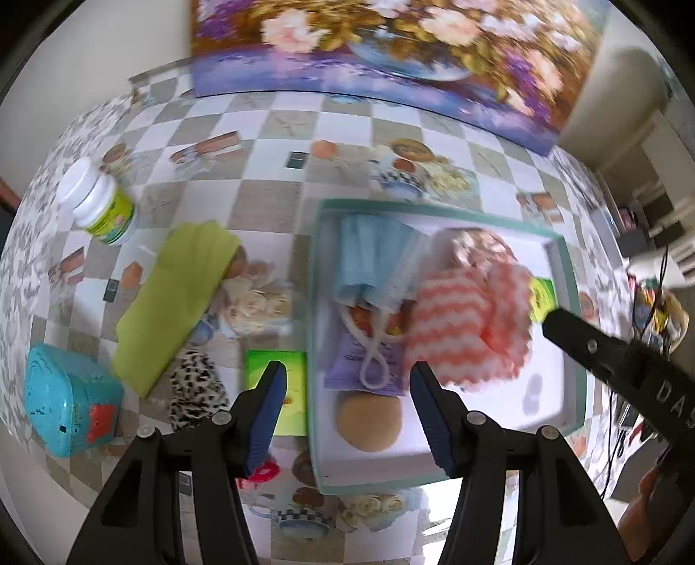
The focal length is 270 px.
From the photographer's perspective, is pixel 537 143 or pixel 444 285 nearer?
pixel 444 285

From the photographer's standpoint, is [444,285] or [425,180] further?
[425,180]

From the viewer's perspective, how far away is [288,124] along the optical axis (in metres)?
0.27

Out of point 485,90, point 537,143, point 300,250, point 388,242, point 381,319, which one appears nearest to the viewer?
point 381,319

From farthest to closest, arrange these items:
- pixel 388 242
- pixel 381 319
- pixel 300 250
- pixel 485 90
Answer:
1. pixel 485 90
2. pixel 300 250
3. pixel 388 242
4. pixel 381 319

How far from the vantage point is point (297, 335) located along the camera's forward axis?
21.1 centimetres

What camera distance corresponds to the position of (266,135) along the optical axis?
261mm

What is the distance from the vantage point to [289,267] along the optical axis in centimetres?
22.5

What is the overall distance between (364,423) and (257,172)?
258 millimetres

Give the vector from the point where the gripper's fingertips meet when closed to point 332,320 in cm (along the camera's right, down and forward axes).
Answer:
(-1.0, -1.8, 6.7)

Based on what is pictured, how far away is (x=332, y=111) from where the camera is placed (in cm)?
28.1

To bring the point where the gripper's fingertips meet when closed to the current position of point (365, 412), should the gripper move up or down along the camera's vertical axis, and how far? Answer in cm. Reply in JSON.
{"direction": "down", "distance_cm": 5.1}

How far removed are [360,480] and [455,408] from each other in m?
0.15

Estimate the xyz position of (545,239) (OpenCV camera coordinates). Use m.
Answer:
(0.244, -0.072, 0.255)

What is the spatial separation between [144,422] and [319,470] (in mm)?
166

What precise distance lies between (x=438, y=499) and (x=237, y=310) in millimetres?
251

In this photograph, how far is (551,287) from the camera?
223 millimetres

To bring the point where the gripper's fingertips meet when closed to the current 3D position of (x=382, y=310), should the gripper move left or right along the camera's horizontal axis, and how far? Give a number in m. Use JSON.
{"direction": "right", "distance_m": 0.026}

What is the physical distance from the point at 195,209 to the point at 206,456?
24.7 centimetres

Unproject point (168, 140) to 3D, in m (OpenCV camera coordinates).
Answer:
(-0.239, -0.212, 0.251)

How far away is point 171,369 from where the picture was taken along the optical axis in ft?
0.63

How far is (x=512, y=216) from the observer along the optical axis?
270 millimetres

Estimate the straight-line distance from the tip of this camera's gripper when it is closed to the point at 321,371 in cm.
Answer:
6.3

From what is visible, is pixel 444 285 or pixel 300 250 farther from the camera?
pixel 300 250

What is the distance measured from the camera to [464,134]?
11.73 inches

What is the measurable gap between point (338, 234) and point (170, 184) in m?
0.21

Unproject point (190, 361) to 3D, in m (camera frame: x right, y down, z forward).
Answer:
(-0.104, 0.042, 0.152)
